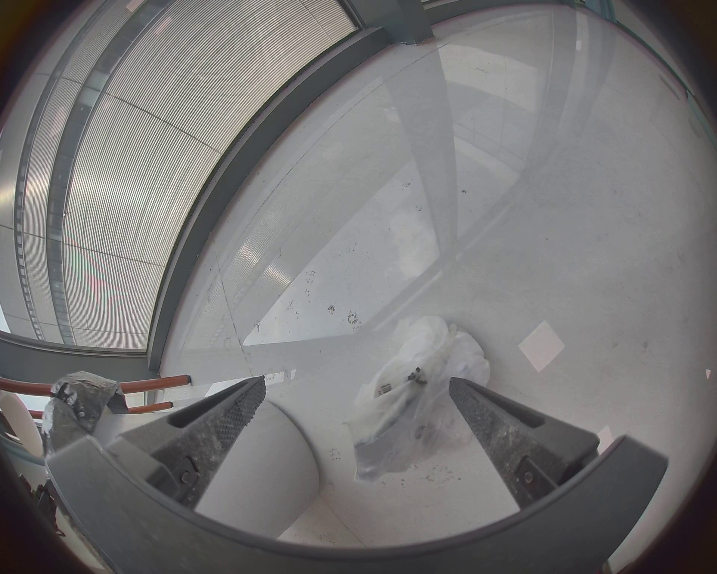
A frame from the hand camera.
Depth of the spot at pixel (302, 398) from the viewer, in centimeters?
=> 22.0 centimeters
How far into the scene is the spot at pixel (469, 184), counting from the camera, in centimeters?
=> 16.4 centimeters
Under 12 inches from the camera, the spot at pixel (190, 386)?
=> no
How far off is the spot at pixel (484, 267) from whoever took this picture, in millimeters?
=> 151 millimeters
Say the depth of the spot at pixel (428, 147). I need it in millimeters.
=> 190 millimeters
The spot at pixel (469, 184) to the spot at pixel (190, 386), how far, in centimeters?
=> 70.5 centimeters
